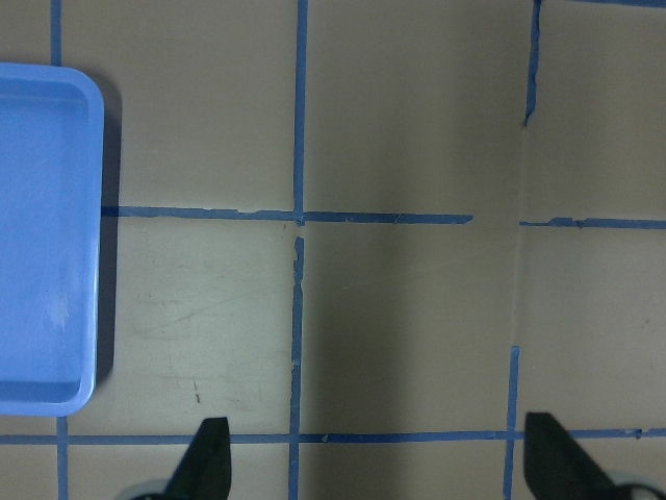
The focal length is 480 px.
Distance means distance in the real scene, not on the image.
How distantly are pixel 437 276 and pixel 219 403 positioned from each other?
0.27m

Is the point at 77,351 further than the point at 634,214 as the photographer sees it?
No

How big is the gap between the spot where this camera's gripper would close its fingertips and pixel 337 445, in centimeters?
39.5

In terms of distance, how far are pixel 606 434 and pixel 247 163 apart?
50.3 centimetres

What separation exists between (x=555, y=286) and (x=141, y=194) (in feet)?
1.48

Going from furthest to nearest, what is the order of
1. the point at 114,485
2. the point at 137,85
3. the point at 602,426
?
the point at 602,426
the point at 114,485
the point at 137,85

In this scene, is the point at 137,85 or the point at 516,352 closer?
the point at 137,85

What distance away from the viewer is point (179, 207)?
49.0 cm

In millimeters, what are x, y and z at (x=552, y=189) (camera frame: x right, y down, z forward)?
(232, -65, 520)

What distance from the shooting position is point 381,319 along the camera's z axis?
20.33 inches

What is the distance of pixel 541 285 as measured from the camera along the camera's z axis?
0.53m

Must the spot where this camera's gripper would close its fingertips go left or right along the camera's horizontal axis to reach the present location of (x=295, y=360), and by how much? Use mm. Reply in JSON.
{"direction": "left", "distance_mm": 57}

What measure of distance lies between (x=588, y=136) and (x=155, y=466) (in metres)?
0.58

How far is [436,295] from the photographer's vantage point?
51.9 cm

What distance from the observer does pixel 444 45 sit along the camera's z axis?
1.635ft

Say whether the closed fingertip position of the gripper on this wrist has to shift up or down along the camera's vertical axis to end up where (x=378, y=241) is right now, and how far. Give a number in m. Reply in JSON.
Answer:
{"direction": "up", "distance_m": 0.067}

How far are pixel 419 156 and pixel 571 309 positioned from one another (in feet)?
0.79

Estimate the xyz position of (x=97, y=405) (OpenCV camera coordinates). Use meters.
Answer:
(-0.250, 0.163, 0.499)

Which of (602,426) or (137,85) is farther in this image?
(602,426)

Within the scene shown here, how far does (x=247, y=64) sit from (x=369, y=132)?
141 mm

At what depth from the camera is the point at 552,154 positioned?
51.7cm

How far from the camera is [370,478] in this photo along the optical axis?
1.737 feet

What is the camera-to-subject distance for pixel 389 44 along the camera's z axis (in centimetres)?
49.4

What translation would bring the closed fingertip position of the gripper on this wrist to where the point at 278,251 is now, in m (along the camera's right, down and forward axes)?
(-0.074, -0.056, 0.341)

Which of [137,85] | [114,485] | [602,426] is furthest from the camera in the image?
[602,426]

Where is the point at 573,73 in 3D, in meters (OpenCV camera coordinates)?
(0.252, -0.187, 0.512)

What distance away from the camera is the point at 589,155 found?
1.708 feet
